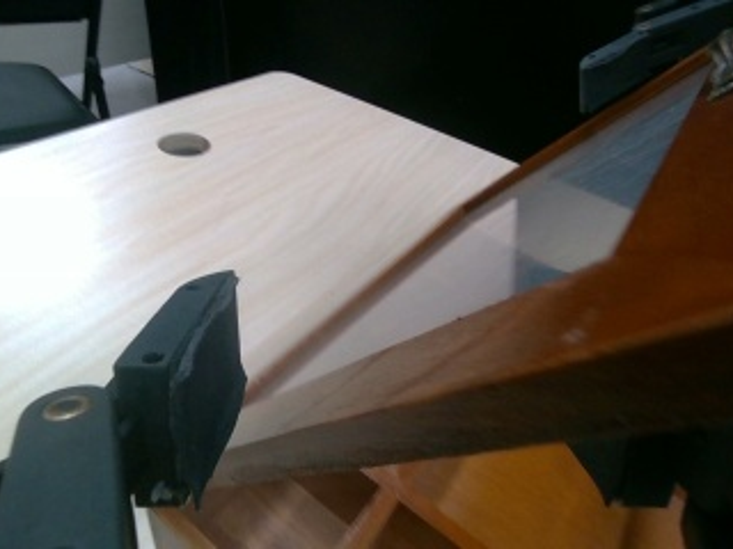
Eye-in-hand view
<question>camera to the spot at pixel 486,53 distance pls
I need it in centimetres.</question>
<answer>~98.0 centimetres</answer>
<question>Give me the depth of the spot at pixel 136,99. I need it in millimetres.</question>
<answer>~1789 millimetres</answer>
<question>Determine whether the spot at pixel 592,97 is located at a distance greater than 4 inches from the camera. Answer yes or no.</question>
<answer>yes</answer>
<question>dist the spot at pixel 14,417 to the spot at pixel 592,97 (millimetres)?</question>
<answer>~325 millimetres</answer>
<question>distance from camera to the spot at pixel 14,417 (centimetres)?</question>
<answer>~23.7 centimetres</answer>
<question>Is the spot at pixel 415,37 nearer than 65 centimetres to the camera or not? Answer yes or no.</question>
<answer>no</answer>
